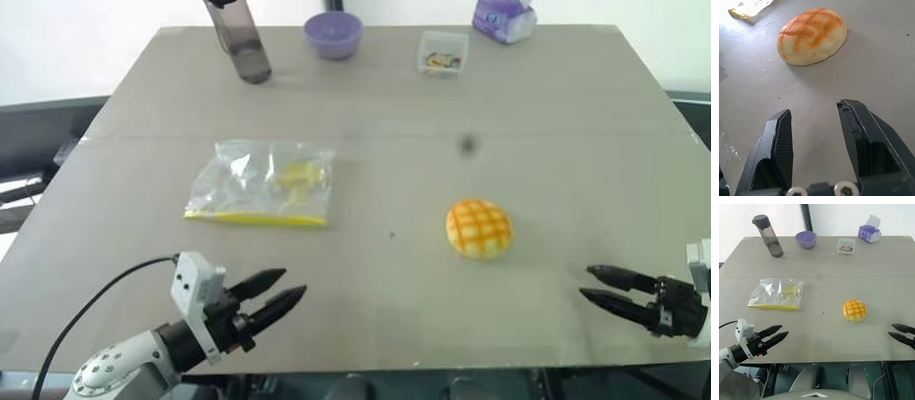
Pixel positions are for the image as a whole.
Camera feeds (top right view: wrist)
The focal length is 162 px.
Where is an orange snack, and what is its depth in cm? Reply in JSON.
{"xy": [812, 36], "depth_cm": 17.6}
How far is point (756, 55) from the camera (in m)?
0.264
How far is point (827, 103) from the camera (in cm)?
15.3
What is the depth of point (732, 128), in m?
0.196
